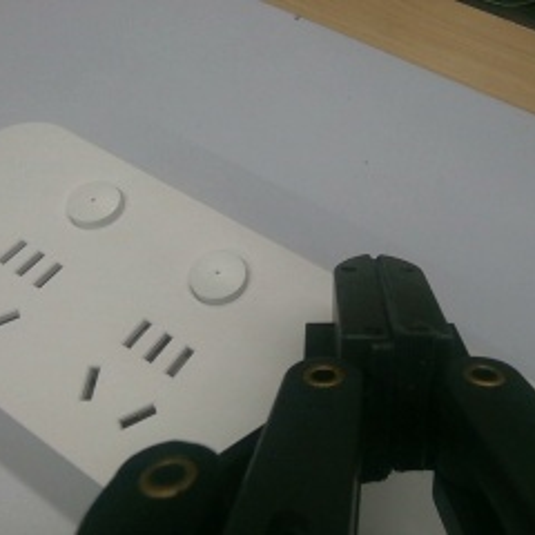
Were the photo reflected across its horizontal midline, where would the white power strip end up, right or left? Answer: left
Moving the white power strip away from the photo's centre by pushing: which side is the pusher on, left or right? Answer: right
